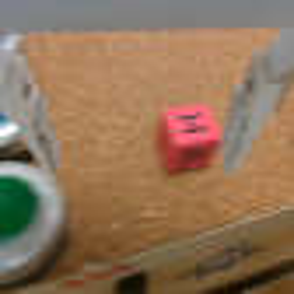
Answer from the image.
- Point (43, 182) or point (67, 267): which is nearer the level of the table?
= point (67, 267)
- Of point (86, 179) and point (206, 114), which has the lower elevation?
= point (86, 179)
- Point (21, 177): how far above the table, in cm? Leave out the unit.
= 3.4
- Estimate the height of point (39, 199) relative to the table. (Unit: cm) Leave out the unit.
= 3.7
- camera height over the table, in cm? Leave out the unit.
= 22.7
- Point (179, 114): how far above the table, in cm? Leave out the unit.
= 3.4
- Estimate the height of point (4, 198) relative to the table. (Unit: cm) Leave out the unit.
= 4.0
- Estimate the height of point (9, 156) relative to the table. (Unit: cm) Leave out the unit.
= 1.9
